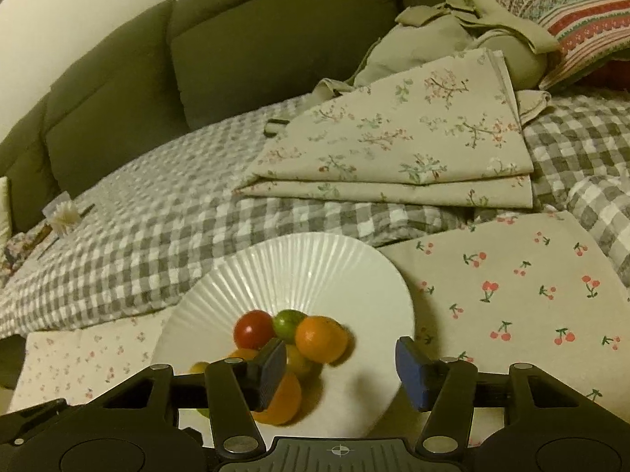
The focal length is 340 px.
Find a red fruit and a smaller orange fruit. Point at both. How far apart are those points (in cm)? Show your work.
Red fruit: pixel (253, 329), depth ≈ 24.4 cm
Smaller orange fruit: pixel (321, 339), depth ≈ 21.3 cm
Difference in the image plane ≈ 5.3 cm
Depth difference = 24.4 - 21.3 = 3.1 cm
Straight-line distance = √(difference in the image plane² + depth difference²) = √(5.3² + 3.1²) = 6.1 cm
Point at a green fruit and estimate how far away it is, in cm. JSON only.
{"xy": [286, 321], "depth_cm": 23.9}
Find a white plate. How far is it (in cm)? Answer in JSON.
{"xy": [334, 276], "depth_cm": 26.6}
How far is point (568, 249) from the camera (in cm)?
20.8
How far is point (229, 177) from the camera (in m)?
0.406
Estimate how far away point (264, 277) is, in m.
0.292
